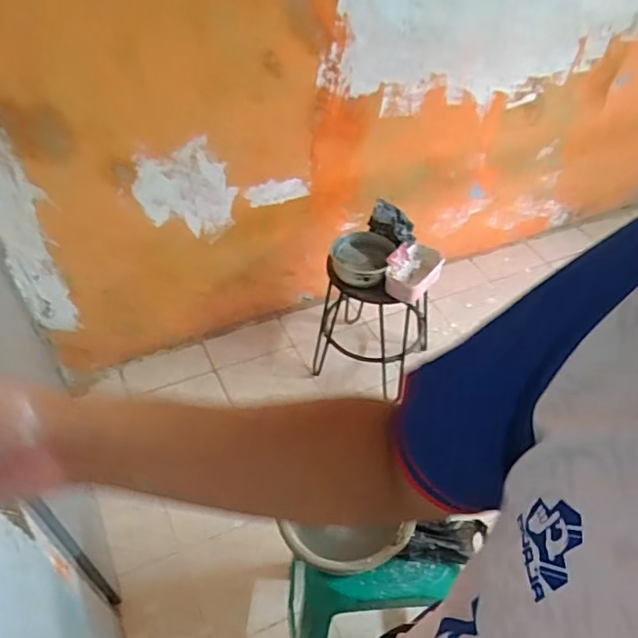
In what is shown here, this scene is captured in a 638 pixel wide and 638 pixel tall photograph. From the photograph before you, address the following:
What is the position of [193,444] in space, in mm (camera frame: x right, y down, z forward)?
(-84, 85, 380)

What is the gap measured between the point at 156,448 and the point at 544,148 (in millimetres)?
2196

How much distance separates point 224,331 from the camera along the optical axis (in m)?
2.187

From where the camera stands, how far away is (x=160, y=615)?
1379 mm

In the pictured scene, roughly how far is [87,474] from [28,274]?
5.034 ft

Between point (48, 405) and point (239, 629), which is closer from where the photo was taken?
point (48, 405)

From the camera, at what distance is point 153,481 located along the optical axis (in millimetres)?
370

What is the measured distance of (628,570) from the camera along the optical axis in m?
0.185

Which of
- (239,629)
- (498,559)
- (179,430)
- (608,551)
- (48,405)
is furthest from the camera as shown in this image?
(239,629)

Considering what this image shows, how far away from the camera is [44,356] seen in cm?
184.3

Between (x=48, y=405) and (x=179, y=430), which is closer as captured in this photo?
(x=48, y=405)

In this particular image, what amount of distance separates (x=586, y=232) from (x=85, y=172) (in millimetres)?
2091

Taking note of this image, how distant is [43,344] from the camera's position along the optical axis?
183.3 cm

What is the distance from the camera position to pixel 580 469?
0.214 metres

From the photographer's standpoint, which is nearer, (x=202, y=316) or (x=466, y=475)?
(x=466, y=475)

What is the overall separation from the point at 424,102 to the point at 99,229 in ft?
3.447

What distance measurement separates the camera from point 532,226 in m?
2.517

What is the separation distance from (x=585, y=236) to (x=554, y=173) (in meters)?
0.435

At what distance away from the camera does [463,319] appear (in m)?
2.195

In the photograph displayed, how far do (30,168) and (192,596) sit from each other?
117.9 cm

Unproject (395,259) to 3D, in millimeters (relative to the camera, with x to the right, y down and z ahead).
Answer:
(217, -161, 1626)

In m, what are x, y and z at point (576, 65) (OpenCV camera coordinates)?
(0.859, -0.834, 1.966)

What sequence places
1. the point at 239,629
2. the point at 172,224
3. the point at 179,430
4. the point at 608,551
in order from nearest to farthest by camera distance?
the point at 608,551 < the point at 179,430 < the point at 239,629 < the point at 172,224
